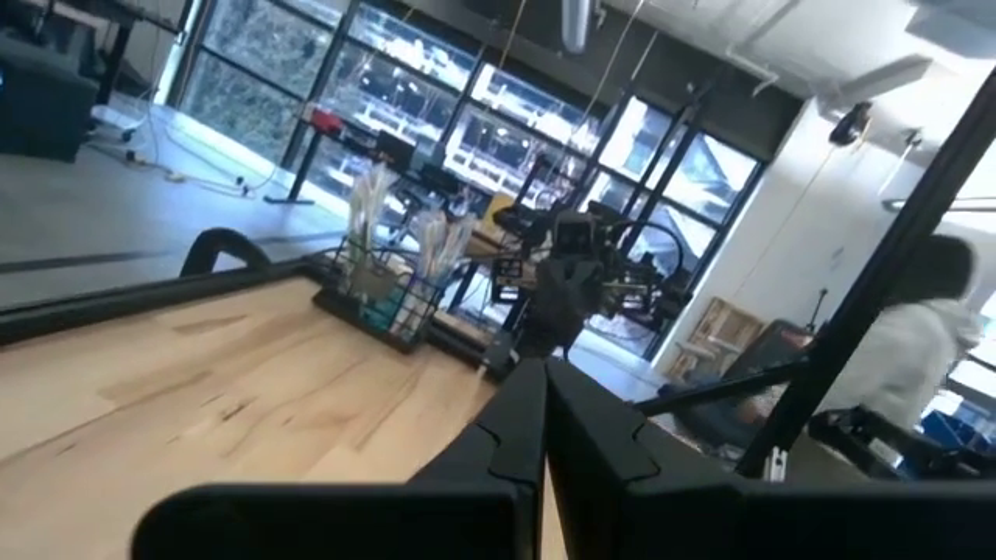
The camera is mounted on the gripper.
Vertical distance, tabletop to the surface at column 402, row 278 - 9.4 cm.
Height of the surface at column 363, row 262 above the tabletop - 9.3 cm.
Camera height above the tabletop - 26.3 cm.
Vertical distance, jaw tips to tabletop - 23.1 cm.
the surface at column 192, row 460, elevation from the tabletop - 0.0 cm.
